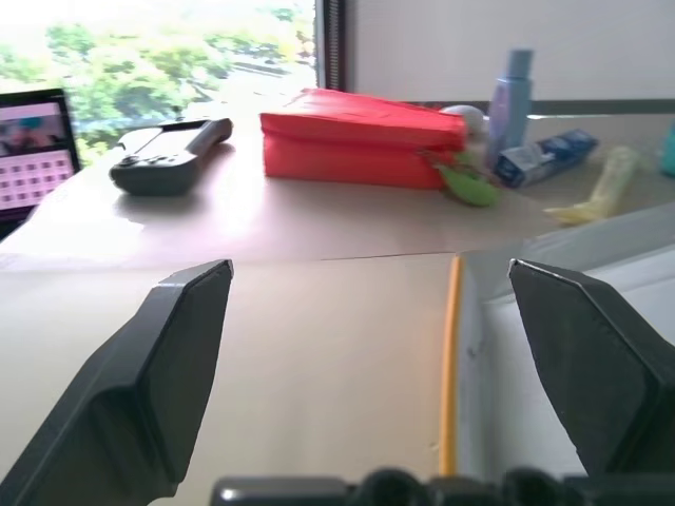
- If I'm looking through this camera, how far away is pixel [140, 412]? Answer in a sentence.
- The distance from the camera to pixel [140, 412] is 6.1 centimeters.
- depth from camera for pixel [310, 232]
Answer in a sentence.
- Pixel [310, 232] lies at roughly 33.3 centimeters from the camera.
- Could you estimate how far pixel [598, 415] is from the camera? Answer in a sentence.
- Pixel [598, 415] lies at roughly 7.1 centimeters from the camera.
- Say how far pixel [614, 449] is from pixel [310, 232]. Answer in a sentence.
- Pixel [614, 449] and pixel [310, 232] are 27.9 centimeters apart.
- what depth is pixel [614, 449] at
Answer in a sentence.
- The distance between the lens and pixel [614, 449] is 6.7 centimeters.
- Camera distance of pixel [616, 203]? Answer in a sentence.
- From the viewpoint of this photo, pixel [616, 203] is 35.5 centimeters away.
